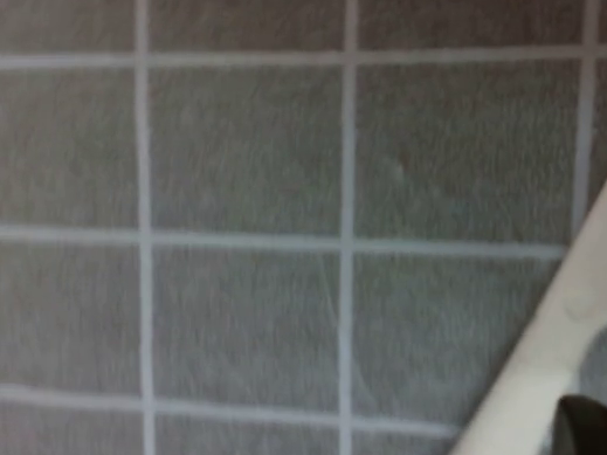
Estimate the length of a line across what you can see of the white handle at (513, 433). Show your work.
True size ~ 1.6 cm
Endpoints: (479, 412), (539, 450)
Size in the image = sqrt((539 - 479)**2 + (450 - 412)**2) = 71 px
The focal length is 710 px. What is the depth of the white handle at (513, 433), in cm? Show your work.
Distance from the camera = focal length * true size / size in the image = 710 * 1.6 / 71 = 16.0 cm
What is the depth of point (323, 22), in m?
0.162
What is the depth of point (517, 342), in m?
0.161
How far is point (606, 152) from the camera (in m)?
0.154
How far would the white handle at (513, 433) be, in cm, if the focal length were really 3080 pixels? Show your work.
Distance from the camera = focal length * true size / size in the image = 3080 * 1.6 / 71 = 69.4 cm
